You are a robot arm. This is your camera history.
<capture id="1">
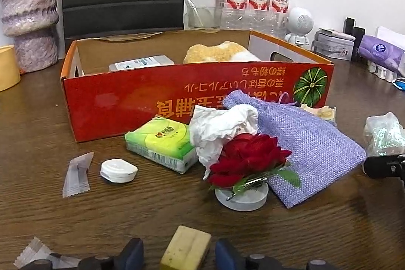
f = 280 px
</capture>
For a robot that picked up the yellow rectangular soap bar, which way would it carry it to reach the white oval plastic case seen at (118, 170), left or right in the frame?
Left
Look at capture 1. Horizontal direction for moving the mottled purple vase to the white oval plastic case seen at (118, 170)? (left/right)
Right
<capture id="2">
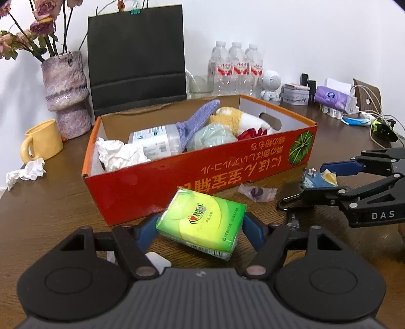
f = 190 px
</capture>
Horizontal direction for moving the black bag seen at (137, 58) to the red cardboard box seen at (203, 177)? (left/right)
Right
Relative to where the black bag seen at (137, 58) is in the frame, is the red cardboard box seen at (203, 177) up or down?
Down
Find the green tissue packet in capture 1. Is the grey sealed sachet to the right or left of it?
Left
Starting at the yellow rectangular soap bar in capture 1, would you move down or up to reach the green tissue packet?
Up
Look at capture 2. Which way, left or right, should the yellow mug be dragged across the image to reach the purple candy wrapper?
Right
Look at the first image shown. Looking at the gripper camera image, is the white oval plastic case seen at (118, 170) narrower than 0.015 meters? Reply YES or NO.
NO
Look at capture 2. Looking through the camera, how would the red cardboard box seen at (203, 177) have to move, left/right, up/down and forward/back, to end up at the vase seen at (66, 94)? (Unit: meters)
Left 0.351 meters / up 0.203 meters / forward 0.157 meters
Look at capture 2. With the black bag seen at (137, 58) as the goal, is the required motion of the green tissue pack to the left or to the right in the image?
Left
